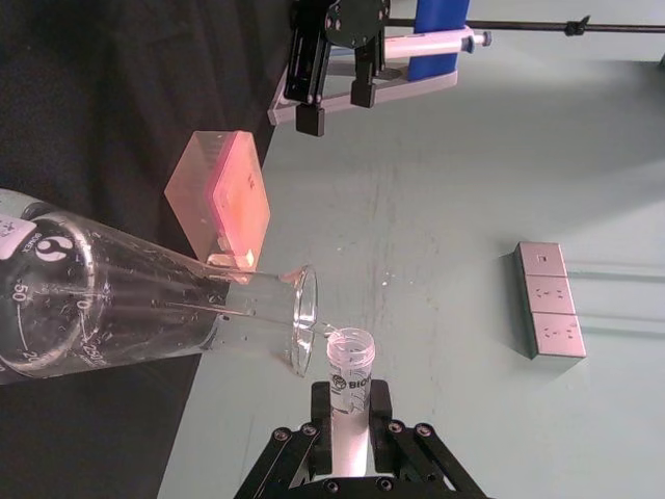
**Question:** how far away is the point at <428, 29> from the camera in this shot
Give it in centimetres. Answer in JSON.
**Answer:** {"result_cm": 52.3}

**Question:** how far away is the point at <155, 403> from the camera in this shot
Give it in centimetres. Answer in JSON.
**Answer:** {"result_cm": 34.6}

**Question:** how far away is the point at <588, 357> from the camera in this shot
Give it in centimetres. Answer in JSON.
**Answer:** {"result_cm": 76.2}

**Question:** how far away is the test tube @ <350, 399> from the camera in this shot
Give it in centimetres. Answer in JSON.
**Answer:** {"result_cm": 14.8}

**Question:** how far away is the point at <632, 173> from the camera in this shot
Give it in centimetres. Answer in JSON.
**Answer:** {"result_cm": 101.1}

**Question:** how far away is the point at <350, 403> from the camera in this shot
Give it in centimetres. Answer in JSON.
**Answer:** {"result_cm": 14.8}

